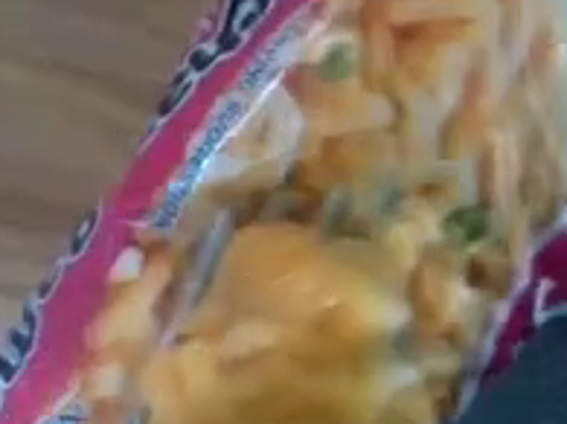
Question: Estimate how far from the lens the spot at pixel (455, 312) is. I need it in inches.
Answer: 3.8

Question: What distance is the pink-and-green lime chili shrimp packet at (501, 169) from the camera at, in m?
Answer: 0.094

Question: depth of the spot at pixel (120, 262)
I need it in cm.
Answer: 10.0

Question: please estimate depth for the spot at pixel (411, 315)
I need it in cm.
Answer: 9.6

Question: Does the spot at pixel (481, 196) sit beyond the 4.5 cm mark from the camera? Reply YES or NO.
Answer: YES

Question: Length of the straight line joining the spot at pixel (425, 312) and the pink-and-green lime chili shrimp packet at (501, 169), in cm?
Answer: 1.7

